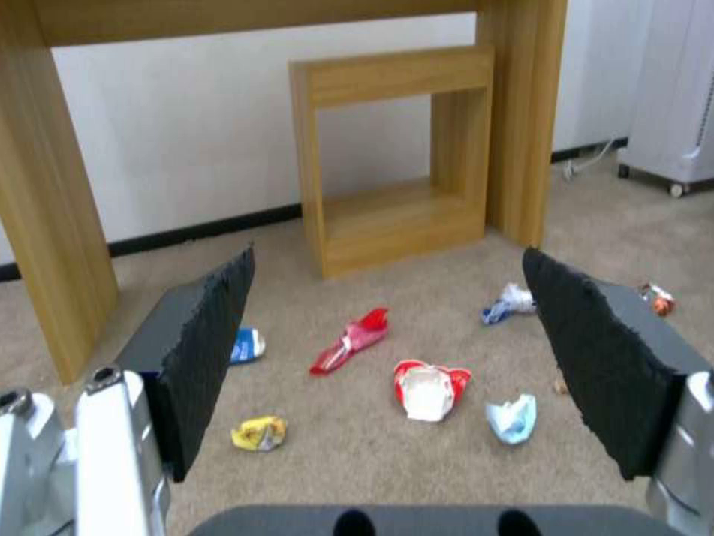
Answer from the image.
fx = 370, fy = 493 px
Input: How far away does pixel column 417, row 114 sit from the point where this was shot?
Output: I'd estimate 1.58m.
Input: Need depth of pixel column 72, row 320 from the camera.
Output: Around 0.88m.
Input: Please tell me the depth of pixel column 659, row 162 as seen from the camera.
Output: I'd estimate 1.46m.
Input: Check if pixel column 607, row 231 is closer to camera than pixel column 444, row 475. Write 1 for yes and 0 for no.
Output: 0
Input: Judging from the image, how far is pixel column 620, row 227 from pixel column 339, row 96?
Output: About 1.04m apart.
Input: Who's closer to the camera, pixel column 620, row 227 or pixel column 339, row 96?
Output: Pixel column 339, row 96.
